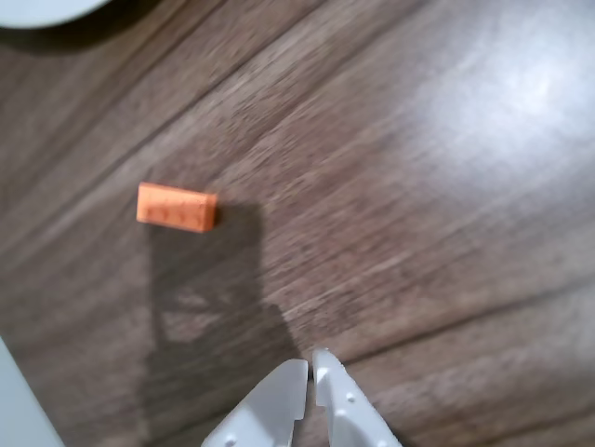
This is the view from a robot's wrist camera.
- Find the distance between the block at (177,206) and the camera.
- ~0.149m
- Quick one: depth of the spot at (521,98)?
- ~0.119m
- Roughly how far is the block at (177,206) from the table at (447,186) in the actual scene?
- ~0.116m
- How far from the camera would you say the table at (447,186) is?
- ~0.129m
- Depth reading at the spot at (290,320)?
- ~0.152m
